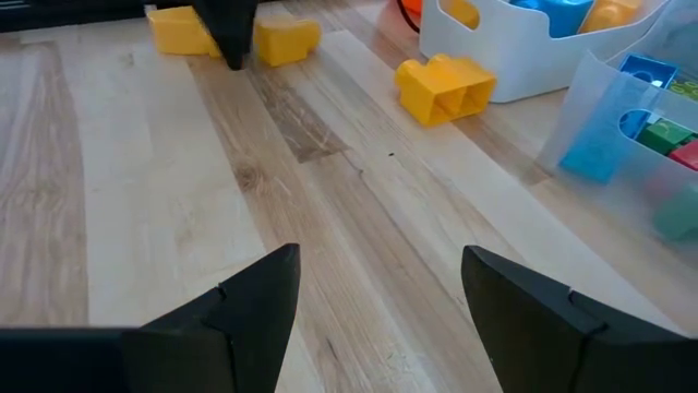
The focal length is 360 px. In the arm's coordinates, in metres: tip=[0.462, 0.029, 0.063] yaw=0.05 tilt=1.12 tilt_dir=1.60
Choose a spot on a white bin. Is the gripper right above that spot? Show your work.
White bin: at (531, 60)
Spot straight below the gripper: (367, 353)
Error right in the picture ≈ 0.136 m
Error up in the picture ≈ 0.213 m
Picture right, in the arm's axes = (cos(yaw), sin(yaw)) = (cos(0.05), sin(0.05)) = (0.999, 0.050)
Picture up, in the arm's axes = (-sin(yaw), cos(yaw)) = (-0.050, 0.999)
Move = error right * picture right + error up * picture up = 0.136 * (0.999, 0.050) + 0.213 * (-0.050, 0.999) = (0.125, 0.220) m
Goal = tip + move = (0.462, 0.029) + (0.125, 0.220) = (0.587, 0.249) m
Distance to move = sqrt(0.125^2 + 0.220^2) = 0.253 m
Lined up (within 0.02 m)? 0.253 >= 0.02, so no
